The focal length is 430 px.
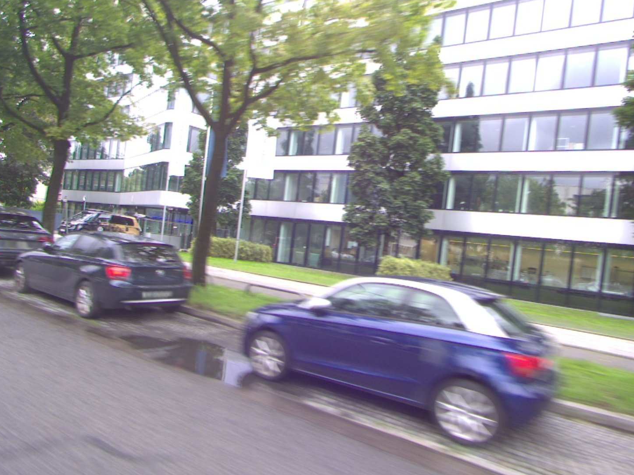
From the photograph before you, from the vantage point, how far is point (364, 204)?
2242 cm

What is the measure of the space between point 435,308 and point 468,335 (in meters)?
1.08

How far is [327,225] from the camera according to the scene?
98.8ft

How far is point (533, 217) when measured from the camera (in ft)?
73.1

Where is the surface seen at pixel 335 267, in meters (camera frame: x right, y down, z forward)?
(1.30, 1.96, 29.54)

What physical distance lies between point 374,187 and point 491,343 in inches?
752

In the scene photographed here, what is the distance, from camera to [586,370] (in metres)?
6.31

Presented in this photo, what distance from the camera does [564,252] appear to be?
2348 centimetres

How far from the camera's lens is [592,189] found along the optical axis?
20.9m

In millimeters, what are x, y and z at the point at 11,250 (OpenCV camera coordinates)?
(-7118, 319, 10694)

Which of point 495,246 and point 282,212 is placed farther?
point 282,212

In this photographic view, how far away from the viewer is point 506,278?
2285cm

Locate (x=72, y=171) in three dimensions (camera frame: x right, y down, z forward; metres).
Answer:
(-27.01, -7.01, 50.75)

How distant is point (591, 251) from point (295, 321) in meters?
21.4

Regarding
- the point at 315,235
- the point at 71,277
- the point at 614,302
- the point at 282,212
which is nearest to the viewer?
the point at 71,277

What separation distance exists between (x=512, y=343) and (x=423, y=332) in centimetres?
81

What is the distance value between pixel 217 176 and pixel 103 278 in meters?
3.62

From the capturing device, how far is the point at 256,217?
3379 cm

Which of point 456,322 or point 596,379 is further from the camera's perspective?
point 596,379

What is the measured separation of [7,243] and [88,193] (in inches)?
1646

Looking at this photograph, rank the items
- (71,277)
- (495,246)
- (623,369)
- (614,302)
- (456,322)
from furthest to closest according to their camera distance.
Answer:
(495,246)
(614,302)
(71,277)
(623,369)
(456,322)

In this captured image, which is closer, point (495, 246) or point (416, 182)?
point (416, 182)

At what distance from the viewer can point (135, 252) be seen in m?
8.89
